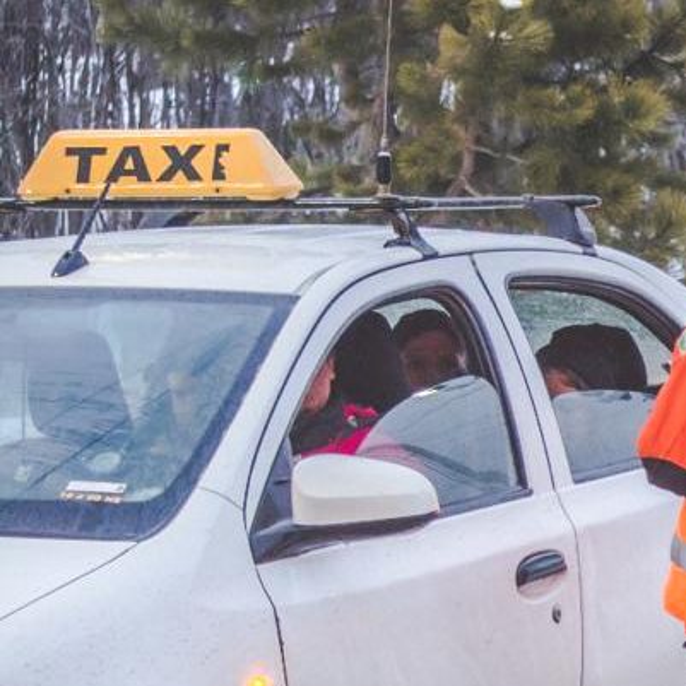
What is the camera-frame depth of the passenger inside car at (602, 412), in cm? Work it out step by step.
Edges: (578, 324), (621, 471)
Actual size parallel to the image plane: about 36.8 cm
Apparent size = sqrt((621 - 578)^2 + (471 - 324)^2) = 153 px
Focal length: about 4720 px
Depth = focal length * actual size / apparent size = 4720 * 36.8 / 153 = 1135.3 cm
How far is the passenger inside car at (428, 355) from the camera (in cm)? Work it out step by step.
Edges: (415, 310), (439, 384)
Actual size parallel to the image plane: about 17.8 cm
Apparent size = sqrt((439 - 415)^2 + (384 - 310)^2) = 78 px
Depth = focal length * actual size / apparent size = 4720 * 17.8 / 78 = 1077.1 cm
